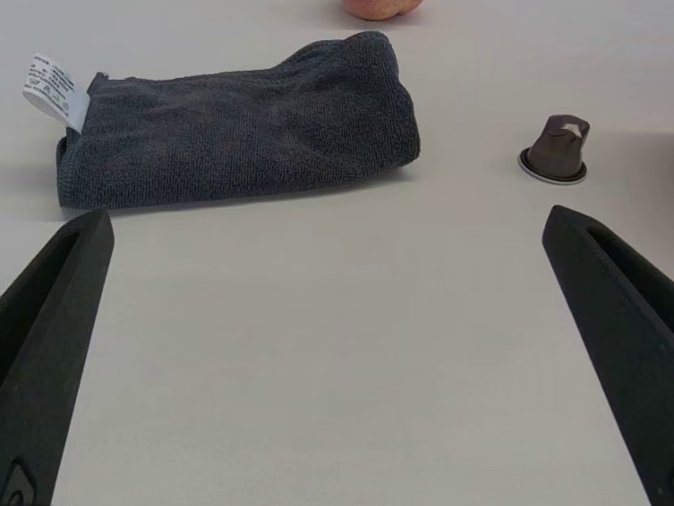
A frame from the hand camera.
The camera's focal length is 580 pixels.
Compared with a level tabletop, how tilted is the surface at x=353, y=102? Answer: Around 24 deg.
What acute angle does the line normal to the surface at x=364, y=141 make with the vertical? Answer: Around 48 deg.
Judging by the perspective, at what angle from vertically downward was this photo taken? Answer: Around 48 deg.
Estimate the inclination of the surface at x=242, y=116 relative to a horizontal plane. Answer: Around 13 deg.
